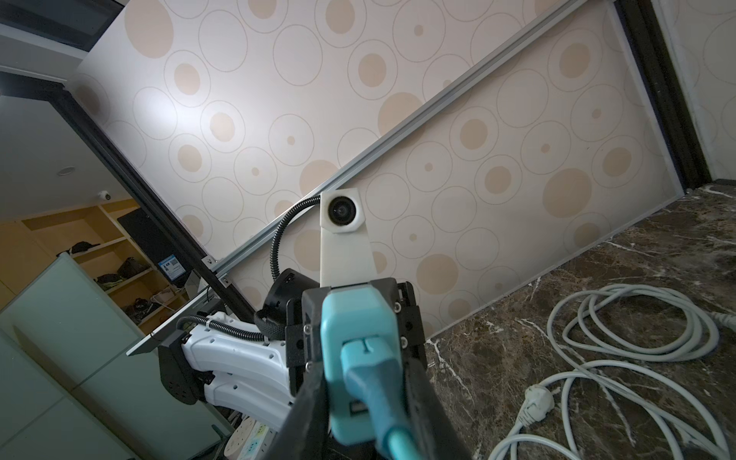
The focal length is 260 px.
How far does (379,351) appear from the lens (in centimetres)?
8.2

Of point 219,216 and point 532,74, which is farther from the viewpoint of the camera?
point 219,216

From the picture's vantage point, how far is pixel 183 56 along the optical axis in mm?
548

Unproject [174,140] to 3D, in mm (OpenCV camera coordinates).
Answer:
(-448, -189, 597)

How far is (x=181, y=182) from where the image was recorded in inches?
24.55

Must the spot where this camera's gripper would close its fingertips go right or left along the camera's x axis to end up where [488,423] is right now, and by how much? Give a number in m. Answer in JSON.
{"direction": "right", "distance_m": 0.187}

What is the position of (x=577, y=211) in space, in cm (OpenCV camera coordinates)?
(47.9, -3.5, 59.0)

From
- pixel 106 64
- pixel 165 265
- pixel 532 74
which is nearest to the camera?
pixel 532 74

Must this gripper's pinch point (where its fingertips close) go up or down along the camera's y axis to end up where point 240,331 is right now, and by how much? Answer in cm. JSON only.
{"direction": "down", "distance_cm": 7.6}

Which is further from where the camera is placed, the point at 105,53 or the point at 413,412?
the point at 105,53

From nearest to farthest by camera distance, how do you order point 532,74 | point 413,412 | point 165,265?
point 413,412 < point 532,74 < point 165,265

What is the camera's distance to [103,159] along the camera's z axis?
59.5 centimetres

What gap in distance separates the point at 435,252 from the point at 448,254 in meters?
0.032

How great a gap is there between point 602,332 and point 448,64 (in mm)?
521

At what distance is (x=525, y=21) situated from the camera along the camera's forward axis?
0.501 meters

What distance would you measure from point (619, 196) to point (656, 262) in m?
0.198

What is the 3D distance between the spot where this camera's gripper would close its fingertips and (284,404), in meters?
0.318

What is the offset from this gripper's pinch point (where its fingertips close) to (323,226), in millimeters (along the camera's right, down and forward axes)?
(-34, -51, 113)

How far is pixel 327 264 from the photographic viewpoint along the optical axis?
20.2 centimetres

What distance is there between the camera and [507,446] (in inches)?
13.95

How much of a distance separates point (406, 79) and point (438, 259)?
38.8 cm

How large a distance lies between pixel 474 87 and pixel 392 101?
0.558ft

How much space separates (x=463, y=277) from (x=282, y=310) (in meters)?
0.505

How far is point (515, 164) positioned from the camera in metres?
0.571

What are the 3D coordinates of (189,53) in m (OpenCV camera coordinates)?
(-0.377, -0.346, 0.547)

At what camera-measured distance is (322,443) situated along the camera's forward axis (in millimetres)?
70

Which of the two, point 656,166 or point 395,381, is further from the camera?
point 656,166
